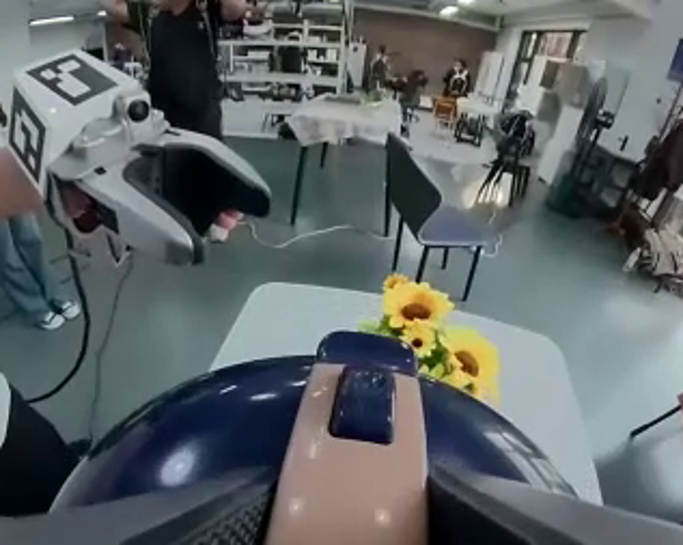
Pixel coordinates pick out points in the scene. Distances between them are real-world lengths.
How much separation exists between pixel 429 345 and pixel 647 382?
210.4 cm

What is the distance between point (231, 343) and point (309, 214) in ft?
6.87

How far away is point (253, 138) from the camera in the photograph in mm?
4171

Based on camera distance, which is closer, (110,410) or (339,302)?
(339,302)

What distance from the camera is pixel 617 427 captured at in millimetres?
1203

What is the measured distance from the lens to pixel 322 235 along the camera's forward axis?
228.9 centimetres

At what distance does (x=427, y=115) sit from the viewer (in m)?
5.85

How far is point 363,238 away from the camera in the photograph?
230.3 cm

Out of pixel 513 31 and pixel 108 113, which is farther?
pixel 513 31

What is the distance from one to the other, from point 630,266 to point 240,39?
187.70 inches

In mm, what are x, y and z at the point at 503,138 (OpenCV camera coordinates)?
(1543, -1330, 2896)

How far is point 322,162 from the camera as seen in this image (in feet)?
11.09

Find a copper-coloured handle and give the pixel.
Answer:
(341, 524)

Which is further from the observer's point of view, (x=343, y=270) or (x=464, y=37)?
(x=464, y=37)

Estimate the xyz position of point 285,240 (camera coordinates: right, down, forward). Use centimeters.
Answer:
(-37.9, -22.2, 221.3)

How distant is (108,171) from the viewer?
20.7cm

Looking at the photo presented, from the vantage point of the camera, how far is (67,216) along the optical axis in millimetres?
211

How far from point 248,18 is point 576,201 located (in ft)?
14.32
